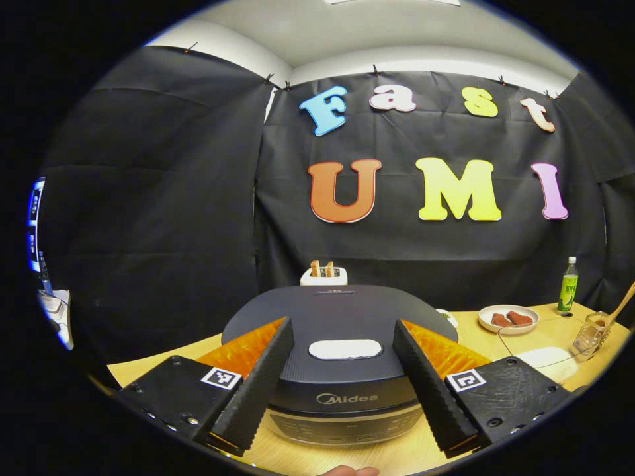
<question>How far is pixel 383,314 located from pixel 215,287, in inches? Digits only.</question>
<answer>29.7</answer>
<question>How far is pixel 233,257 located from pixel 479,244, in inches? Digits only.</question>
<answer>37.2</answer>
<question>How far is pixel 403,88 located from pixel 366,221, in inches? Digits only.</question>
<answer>31.0</answer>
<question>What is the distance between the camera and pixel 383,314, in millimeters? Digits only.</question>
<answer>187</answer>
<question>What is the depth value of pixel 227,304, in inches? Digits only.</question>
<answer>30.9</answer>
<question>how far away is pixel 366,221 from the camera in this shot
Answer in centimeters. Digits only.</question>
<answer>75.0</answer>
